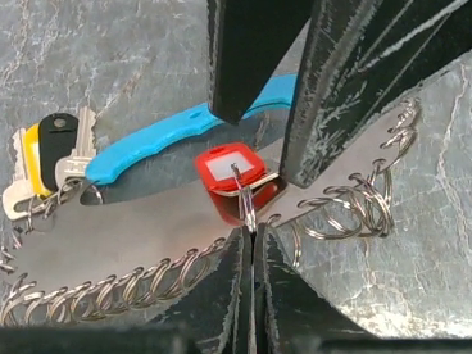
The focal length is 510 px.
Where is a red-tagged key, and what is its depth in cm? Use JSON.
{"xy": [212, 164], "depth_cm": 17.5}
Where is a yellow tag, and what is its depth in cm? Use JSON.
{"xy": [30, 141], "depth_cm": 25.2}
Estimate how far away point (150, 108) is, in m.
0.27
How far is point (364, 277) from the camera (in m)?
0.22
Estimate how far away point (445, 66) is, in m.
0.14
